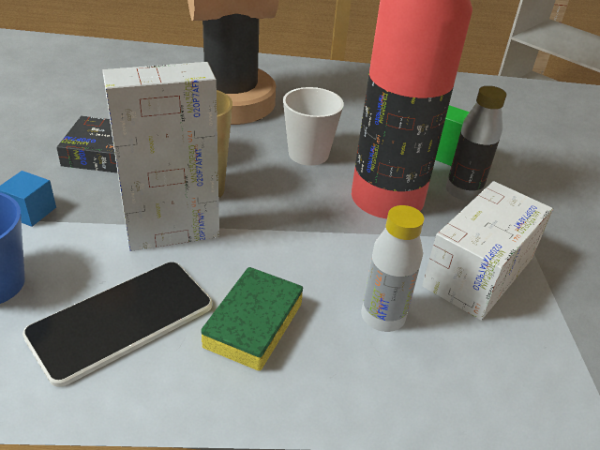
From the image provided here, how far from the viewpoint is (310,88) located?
2.529ft

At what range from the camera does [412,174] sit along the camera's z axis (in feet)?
2.175

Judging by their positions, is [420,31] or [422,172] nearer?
[420,31]

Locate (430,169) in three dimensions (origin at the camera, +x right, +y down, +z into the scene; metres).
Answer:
(0.145, -0.062, 0.679)

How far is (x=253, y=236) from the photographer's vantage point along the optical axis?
661 mm

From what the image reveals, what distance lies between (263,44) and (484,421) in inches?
111.52

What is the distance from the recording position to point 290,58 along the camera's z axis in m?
1.011

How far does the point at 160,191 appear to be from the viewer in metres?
0.595

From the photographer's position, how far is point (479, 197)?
0.624m

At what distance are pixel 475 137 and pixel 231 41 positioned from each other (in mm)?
332

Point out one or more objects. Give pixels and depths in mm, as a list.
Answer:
- cup [311,129]: 731 mm
- bottle [394,270]: 521 mm

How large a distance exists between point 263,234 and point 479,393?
273 millimetres

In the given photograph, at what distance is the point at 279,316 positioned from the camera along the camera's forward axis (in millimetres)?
543

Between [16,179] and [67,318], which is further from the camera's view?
[16,179]

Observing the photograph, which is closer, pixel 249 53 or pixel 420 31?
pixel 420 31

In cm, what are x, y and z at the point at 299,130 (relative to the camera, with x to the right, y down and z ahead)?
(-0.1, -11.4, 73.7)

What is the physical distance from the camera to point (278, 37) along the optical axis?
3.177 m

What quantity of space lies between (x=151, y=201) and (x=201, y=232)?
68mm
